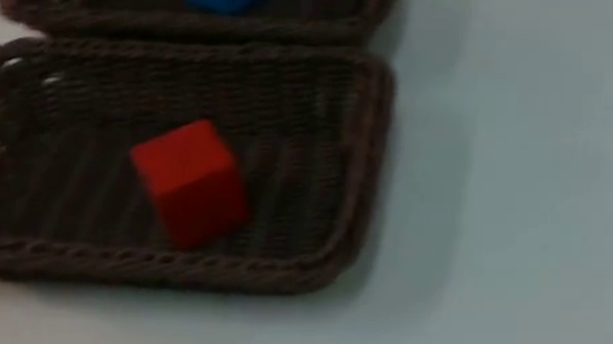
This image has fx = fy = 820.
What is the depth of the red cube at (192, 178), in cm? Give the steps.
Physical size ≈ 6.9 cm
Endpoints: (170, 132), (220, 235)
Size in the image = √((220 - 170)² + (235 - 132)²) = 114 px
Distance = focal length · physical size / size in the image = 820 · 6.9 / 114 = 49.6 cm
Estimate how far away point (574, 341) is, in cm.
46.1
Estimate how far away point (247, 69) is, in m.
0.553
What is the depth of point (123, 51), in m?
0.565
